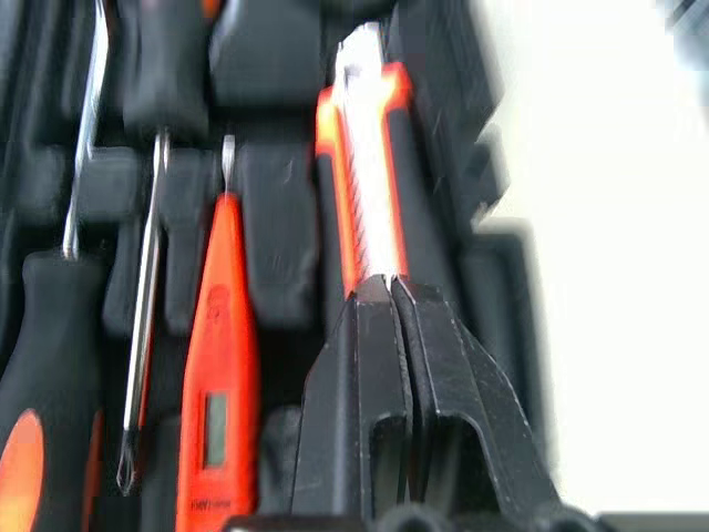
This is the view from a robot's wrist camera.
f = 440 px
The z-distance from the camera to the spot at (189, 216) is 11.5 cm.
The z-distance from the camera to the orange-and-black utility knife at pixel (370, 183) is 11.9 cm.
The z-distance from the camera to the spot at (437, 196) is 12.0 cm.
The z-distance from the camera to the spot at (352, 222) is 11.6 cm.
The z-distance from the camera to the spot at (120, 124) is 12.9 cm.
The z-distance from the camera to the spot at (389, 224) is 11.5 cm.
